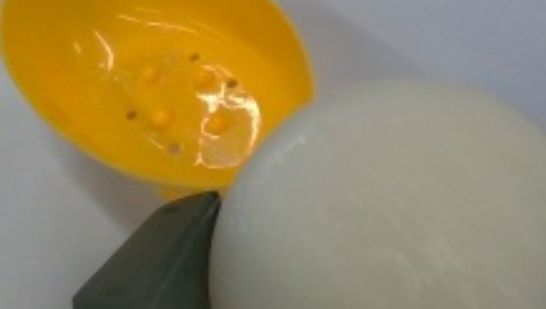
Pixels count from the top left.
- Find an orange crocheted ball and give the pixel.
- I don't see the orange crocheted ball anywhere in the frame.
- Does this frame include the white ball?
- Yep.
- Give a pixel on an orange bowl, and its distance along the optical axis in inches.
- column 154, row 64, 8.5in
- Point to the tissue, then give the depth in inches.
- I can't find the tissue in this picture.
